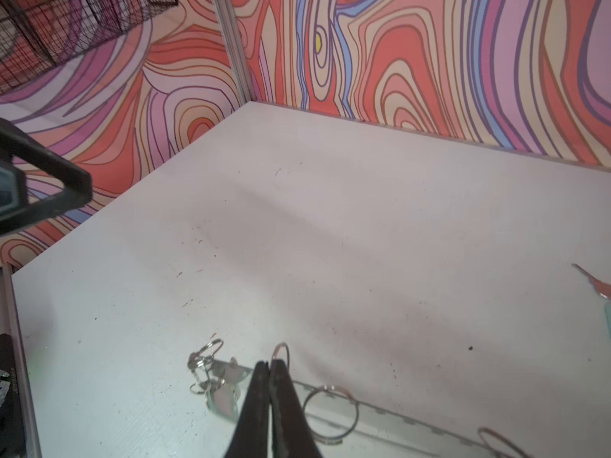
1. Depth of the spot at (296, 187) from the viewer in cm?
47.7 centimetres.
2. Which one is more distant from the lens: the spot at (219, 23) or the spot at (168, 393)?
The spot at (219, 23).
3. depth from camera for the spot at (324, 434)
(in cm)
24.7 centimetres.
